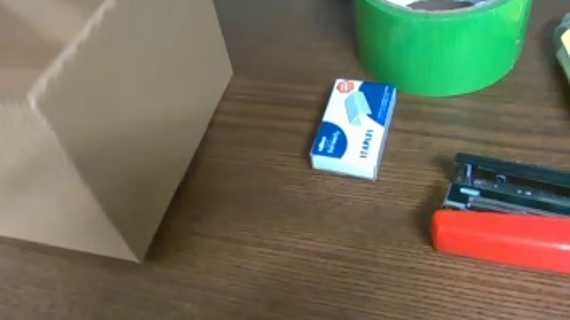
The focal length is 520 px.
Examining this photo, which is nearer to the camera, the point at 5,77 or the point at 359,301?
the point at 359,301

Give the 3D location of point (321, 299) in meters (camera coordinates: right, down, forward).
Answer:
(0.015, 0.059, 0.221)

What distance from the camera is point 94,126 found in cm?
19.4

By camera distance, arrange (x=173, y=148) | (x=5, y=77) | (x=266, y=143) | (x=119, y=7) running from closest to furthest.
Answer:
1. (x=119, y=7)
2. (x=173, y=148)
3. (x=266, y=143)
4. (x=5, y=77)

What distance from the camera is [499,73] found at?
274 mm

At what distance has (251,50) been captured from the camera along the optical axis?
1.077 feet

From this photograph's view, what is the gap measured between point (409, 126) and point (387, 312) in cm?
10.0

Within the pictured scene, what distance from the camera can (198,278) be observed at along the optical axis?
23.6cm

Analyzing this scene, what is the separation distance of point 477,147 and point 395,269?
76mm

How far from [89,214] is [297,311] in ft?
0.31

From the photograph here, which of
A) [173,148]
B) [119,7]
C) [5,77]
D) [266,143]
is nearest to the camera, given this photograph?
[119,7]

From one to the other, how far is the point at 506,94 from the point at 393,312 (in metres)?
0.13

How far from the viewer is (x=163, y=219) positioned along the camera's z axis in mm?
260

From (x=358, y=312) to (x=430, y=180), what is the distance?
0.239 feet

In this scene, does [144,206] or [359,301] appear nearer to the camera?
[359,301]

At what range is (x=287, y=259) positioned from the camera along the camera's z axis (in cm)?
23.5

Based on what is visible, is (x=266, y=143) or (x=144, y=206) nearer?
(x=144, y=206)

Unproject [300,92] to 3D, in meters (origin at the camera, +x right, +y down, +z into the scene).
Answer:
(0.008, -0.038, 0.298)

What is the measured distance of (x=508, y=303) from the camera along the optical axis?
207mm

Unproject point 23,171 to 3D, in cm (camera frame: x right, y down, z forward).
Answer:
(-10.2, 0.4, 19.7)

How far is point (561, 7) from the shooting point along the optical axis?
0.30 metres

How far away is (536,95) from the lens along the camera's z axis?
0.27 meters

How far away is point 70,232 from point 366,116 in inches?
5.91
